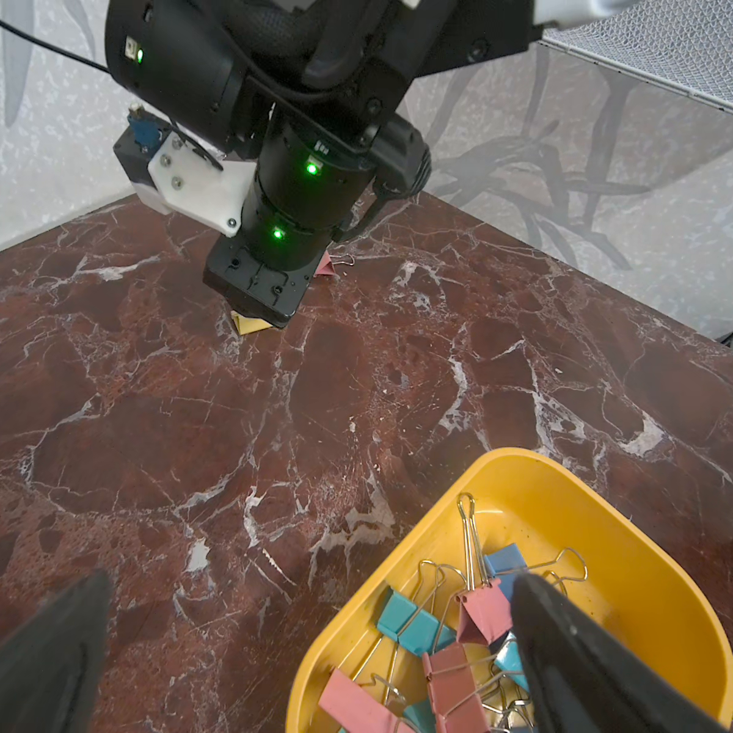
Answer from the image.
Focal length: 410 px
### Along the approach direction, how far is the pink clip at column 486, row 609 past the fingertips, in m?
0.097 m

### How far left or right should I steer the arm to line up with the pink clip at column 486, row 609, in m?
Right: 0.109 m

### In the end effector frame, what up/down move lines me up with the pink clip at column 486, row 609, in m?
Down: 0.150 m

